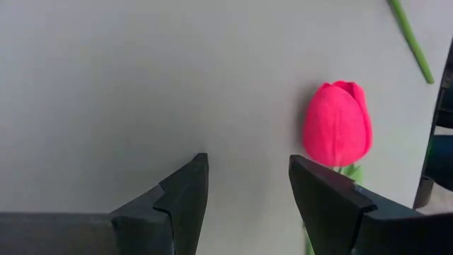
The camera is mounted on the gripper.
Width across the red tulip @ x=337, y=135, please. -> about 3 cm
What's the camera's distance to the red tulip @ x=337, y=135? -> about 11 cm
